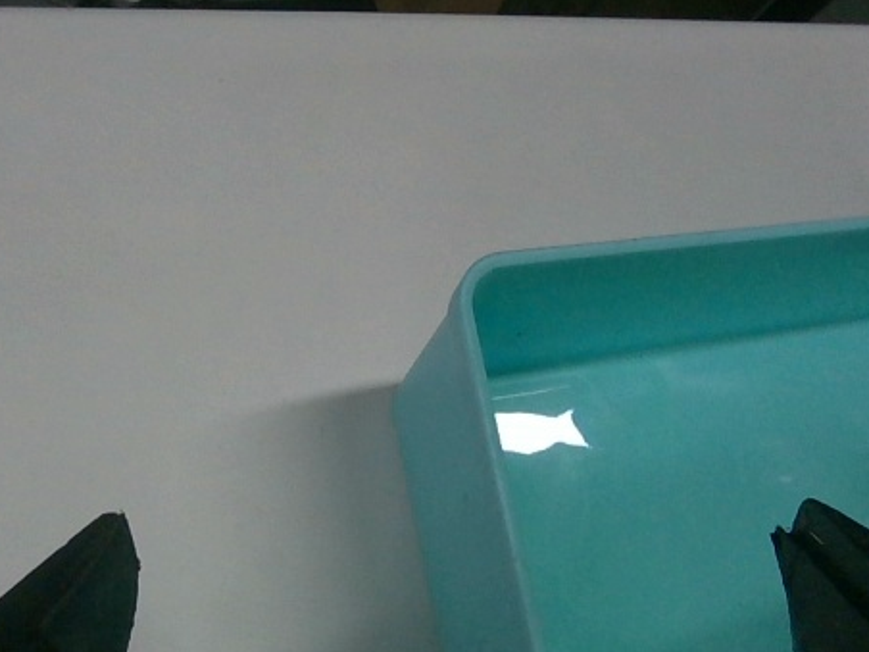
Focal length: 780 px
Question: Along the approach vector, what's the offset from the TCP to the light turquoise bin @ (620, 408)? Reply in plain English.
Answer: Along the gripper's pointing direction, the light turquoise bin @ (620, 408) lies ahead of the fingertips by 7.3 in.

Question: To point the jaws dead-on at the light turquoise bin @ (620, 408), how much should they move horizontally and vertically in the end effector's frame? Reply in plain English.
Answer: To line the gripper up with the light turquoise bin @ (620, 408) in its own frame, it should move 3.3 in right and 4.0 in down.

